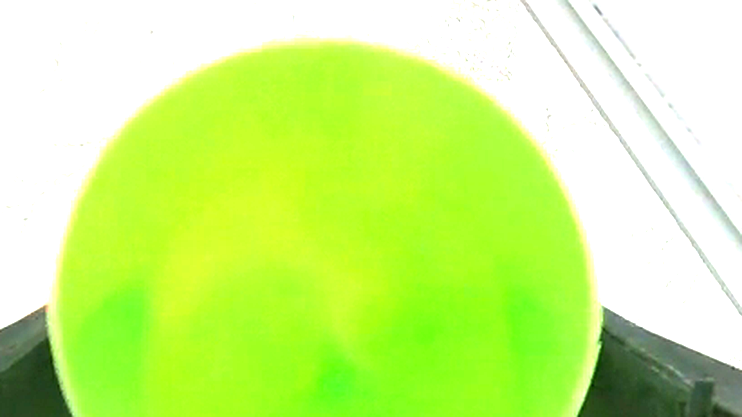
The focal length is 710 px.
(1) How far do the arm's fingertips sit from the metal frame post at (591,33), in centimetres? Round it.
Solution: Looks like 27 centimetres.
